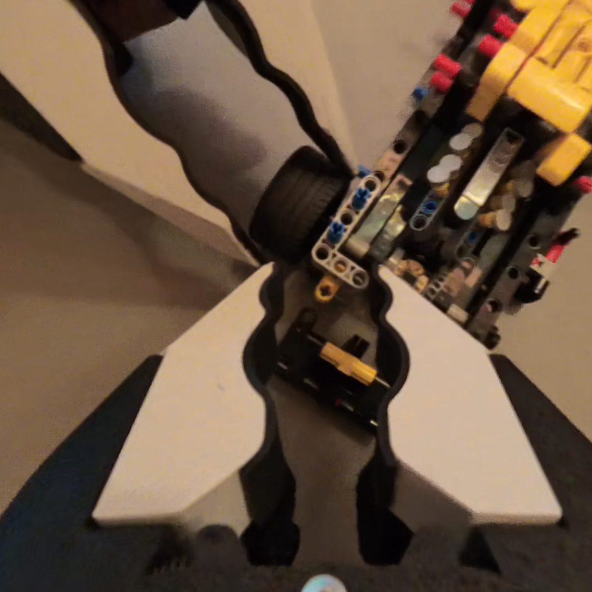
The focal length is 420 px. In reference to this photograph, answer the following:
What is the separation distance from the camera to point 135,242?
0.197 metres

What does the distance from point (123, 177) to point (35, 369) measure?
0.107 meters

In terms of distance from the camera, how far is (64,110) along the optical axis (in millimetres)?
120

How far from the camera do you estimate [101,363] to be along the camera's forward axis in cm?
18.8

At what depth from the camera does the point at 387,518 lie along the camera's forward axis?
16.9 centimetres

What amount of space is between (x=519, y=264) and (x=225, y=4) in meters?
0.132

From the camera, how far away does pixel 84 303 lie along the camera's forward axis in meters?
0.193

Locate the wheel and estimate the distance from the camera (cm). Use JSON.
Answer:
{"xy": [292, 208], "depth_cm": 15.4}

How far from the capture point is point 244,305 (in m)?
0.112

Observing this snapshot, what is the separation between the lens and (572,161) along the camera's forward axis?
12.7cm

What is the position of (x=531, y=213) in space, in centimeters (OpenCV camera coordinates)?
(9.5, -3.3, 16.3)

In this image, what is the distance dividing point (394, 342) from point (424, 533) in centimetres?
4.7

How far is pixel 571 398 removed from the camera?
0.174 metres

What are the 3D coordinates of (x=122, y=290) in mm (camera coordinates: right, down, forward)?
(-76, -2, 193)
